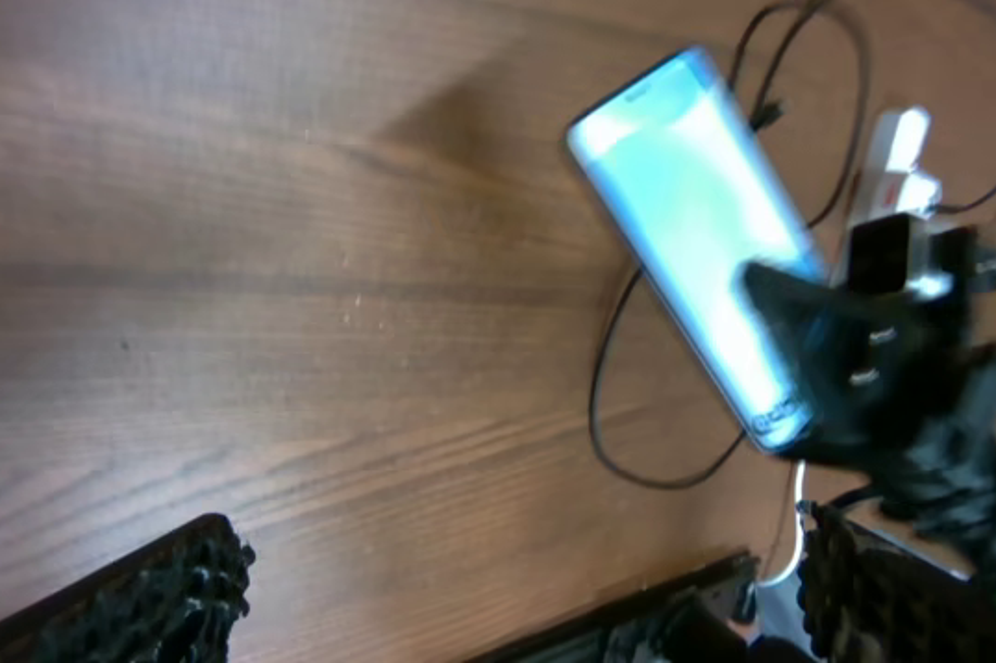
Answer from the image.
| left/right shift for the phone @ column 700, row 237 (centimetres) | 6.8 to the right |
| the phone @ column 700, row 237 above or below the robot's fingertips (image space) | above |
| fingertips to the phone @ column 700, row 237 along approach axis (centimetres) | 16.0 |
